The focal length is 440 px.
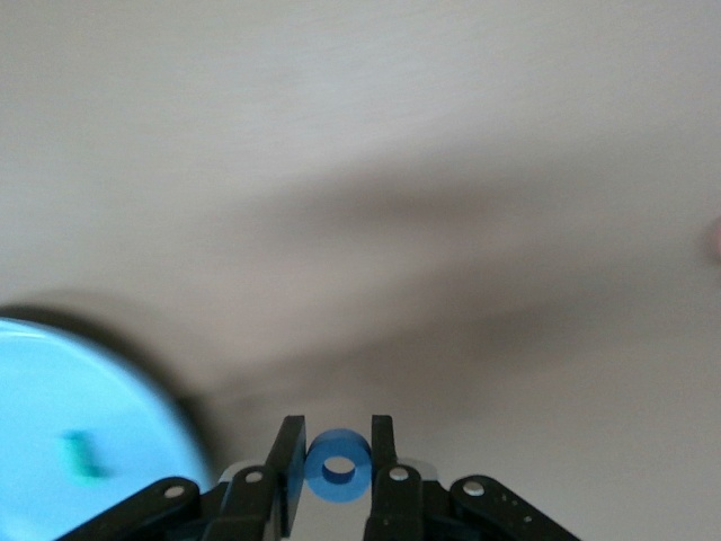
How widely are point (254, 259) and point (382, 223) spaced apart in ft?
0.209

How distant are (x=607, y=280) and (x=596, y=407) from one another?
0.069 meters

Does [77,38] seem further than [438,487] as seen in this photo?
Yes

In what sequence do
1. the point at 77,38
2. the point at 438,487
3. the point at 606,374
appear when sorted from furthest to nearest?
the point at 606,374 > the point at 77,38 > the point at 438,487

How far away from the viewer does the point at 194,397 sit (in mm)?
232

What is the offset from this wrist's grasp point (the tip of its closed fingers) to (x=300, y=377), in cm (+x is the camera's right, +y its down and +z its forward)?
(-2.3, -1.0, 6.1)

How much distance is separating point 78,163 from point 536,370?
0.790 feet

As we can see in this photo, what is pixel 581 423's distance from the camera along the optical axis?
0.740 ft

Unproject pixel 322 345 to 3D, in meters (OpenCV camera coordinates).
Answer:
(-0.021, 0.035, 0.220)

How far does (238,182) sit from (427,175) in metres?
0.086

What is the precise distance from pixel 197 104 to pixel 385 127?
8.3 cm

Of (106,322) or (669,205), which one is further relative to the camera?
(106,322)

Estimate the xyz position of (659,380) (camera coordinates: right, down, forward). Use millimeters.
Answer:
(148, 53, 217)

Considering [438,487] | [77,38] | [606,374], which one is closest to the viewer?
[438,487]

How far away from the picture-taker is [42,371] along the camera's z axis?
224 mm

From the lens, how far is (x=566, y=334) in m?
0.212

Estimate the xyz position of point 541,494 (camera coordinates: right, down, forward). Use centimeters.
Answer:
(9.8, 12.1, 23.9)

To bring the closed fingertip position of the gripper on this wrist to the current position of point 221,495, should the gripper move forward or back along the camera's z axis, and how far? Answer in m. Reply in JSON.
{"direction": "back", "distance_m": 0.049}

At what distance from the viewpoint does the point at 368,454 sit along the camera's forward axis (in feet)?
0.494

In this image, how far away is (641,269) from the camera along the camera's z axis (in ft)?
0.659

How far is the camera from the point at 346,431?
0.512ft

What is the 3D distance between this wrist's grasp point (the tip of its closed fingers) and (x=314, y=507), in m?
0.111

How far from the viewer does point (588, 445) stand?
0.229 meters

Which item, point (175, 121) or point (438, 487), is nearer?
point (438, 487)

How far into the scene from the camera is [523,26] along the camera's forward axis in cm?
17.5

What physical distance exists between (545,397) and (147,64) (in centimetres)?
24.4

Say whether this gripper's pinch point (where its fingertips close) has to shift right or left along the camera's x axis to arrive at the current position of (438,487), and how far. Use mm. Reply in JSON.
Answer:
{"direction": "right", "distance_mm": 31}
